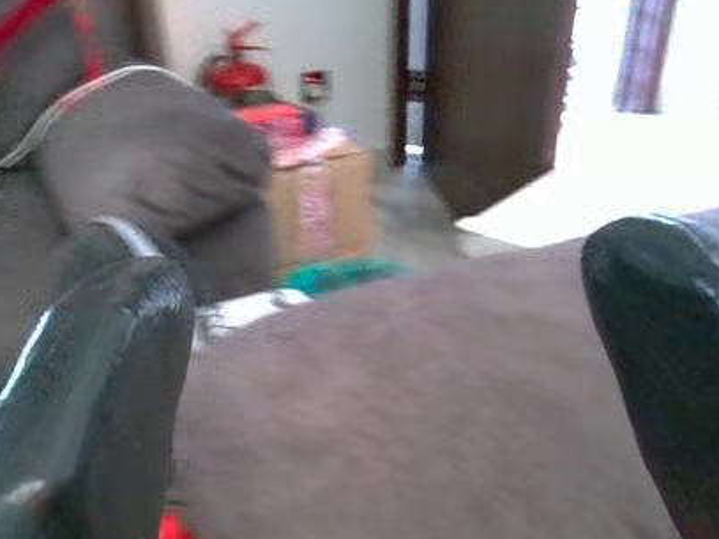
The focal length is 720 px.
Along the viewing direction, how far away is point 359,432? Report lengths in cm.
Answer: about 43.3 cm
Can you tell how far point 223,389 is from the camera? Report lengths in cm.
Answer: about 46.2 cm
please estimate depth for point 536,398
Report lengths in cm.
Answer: about 47.2 cm
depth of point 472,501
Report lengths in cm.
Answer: about 42.5 cm
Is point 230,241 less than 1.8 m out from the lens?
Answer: yes
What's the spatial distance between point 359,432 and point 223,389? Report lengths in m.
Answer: about 0.096 m
